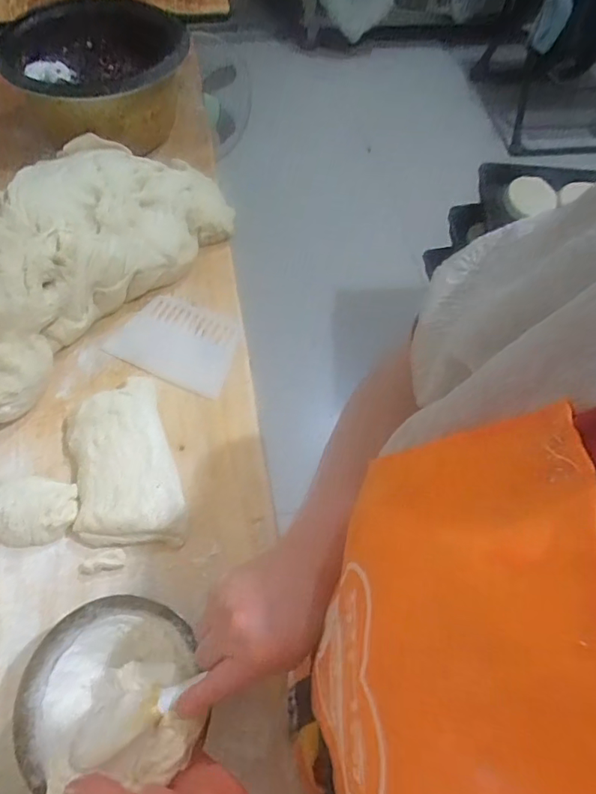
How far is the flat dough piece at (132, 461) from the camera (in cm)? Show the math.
Edge pixels: (130, 377), (129, 545)
Real size ≈ 19.5 cm
Size in the image = √((130 − 129)² + (545 − 377)²) = 168 px
Focal length ≈ 490 px
Distance from the camera = focal length × real size / size in the image = 490 × 19.5 / 168 = 56.9 cm
